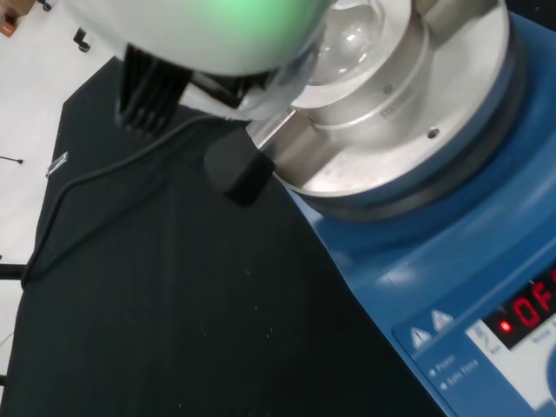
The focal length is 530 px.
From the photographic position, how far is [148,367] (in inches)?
16.27

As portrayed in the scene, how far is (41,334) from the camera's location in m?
0.54

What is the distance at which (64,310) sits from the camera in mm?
527

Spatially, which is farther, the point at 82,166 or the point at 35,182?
the point at 35,182

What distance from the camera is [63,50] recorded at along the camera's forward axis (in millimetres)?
2599

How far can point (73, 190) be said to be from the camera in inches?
25.12

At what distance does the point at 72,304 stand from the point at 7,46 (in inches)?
127.25

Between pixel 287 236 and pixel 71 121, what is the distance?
493 mm

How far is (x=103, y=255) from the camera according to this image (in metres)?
0.53

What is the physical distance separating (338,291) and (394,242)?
0.263 feet

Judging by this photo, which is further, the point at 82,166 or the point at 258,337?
the point at 82,166

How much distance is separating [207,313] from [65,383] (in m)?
0.17

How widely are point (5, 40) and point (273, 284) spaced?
353.7 centimetres

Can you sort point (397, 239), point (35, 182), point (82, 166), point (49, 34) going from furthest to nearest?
point (49, 34) → point (35, 182) → point (82, 166) → point (397, 239)

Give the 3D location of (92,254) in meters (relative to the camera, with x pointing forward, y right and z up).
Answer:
(0.544, -0.192, -0.046)

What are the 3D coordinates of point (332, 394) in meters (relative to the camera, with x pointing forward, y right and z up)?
(0.308, 0.030, -0.107)

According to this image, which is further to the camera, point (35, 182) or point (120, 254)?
point (35, 182)

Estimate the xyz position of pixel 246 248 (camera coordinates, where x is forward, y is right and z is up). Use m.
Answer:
(0.409, -0.026, -0.031)

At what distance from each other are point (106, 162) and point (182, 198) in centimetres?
18.0

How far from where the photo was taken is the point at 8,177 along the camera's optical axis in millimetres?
2308

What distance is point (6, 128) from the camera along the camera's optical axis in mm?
2594

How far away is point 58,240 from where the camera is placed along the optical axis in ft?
1.98

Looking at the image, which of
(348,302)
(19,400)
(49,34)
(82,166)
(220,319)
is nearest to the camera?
(348,302)
